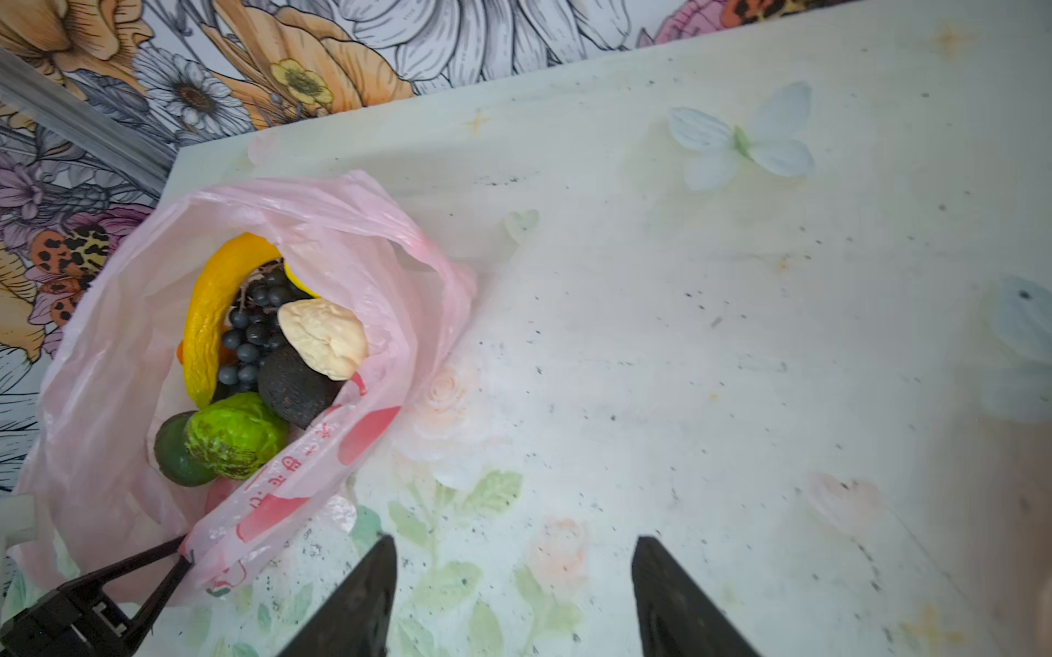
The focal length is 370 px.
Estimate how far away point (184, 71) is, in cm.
44.7
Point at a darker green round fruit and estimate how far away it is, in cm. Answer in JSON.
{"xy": [170, 455], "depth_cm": 32.3}
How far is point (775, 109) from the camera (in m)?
0.29
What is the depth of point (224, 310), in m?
0.33
